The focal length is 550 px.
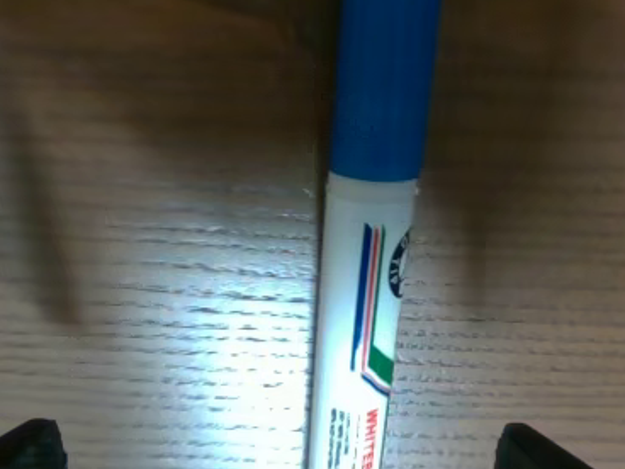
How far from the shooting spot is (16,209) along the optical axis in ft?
0.31

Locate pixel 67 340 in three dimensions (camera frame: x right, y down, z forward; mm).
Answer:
(-49, 21, 105)

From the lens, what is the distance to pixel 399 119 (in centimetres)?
8.0

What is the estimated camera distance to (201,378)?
0.11 meters

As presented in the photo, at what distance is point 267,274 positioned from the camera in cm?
10.4

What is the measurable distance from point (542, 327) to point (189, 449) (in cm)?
7.9

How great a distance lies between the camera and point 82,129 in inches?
3.61

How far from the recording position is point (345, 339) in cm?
9.3

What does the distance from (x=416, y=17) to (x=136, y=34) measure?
0.04 meters

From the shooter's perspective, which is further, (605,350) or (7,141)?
(605,350)

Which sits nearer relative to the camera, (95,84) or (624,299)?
(95,84)

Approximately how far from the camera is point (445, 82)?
0.10m

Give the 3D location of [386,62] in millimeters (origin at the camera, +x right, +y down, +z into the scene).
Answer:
(10, -23, 77)

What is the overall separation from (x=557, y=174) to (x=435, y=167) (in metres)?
0.02

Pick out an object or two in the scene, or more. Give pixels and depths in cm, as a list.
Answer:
- blue-capped white marker (362, 293): 8.9 cm

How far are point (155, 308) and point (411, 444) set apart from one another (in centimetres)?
6.4

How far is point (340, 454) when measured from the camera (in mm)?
103
